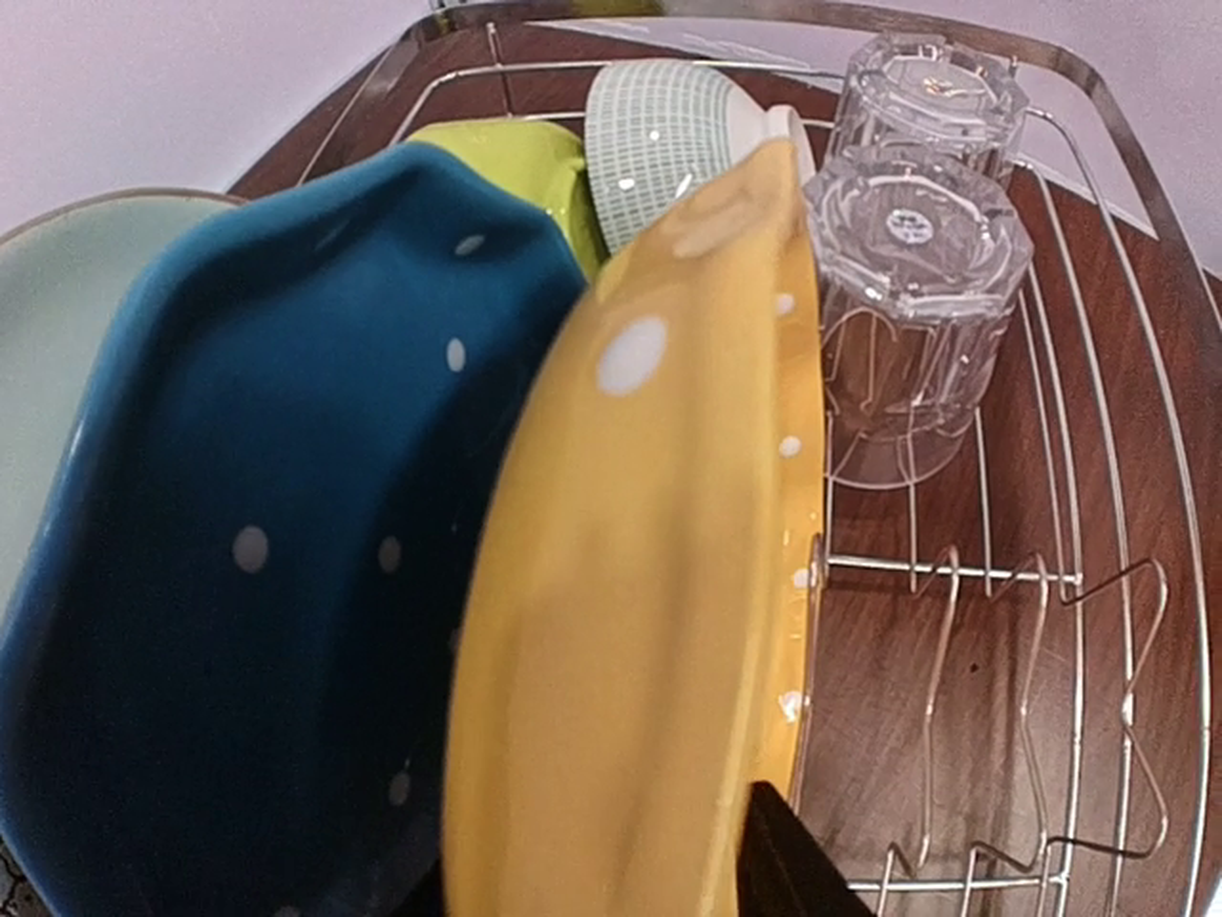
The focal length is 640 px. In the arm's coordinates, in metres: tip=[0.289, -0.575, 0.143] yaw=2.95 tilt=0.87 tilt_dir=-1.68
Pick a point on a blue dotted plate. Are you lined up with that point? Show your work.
Blue dotted plate: pixel (226, 640)
Going straight down, the gripper lands at: (633, 811)
Offset right in the image ~ -0.054 m
Offset up in the image ~ 0.020 m
Image right, in the arm's axes = (cos(yaw), sin(yaw)) = (cos(2.95), sin(2.95)) = (-0.982, 0.190)
Image up, in the arm's axes = (-sin(yaw), cos(yaw)) = (-0.190, -0.982)
Move = offset right * image right + offset up * image up = -0.054 * (-0.982, 0.190) + 0.020 * (-0.190, -0.982) = (0.049, -0.030) m
New position = tip + move = (0.289, -0.575) + (0.049, -0.030) = (0.338, -0.605) m
Distance to move = sqrt(0.049**2 + (-0.030)**2) = 0.057 m
Lined up (within 0.02 m)? 0.057 >= 0.02, so no
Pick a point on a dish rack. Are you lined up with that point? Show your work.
Dish rack: pixel (1051, 549)
Going straight down, the gripper lands at: (633, 811)
Offset right in the image ~ 0.160 m
Offset up in the image ~ 0.079 m
Image right, in the arm's axes = (cos(yaw), sin(yaw)) = (cos(2.95), sin(2.95)) = (-0.982, 0.190)
Image up, in the arm's axes = (-sin(yaw), cos(yaw)) = (-0.190, -0.982)
Move = offset right * image right + offset up * image up = 0.160 * (-0.982, 0.190) + 0.079 * (-0.190, -0.982) = (-0.172, -0.047) m
New position = tip + move = (0.289, -0.575) + (-0.172, -0.047) = (0.117, -0.622) m
Distance to move = sqrt((-0.172)**2 + (-0.047)**2) = 0.178 m
Lined up (within 0.02 m)? 0.178 >= 0.02, so no
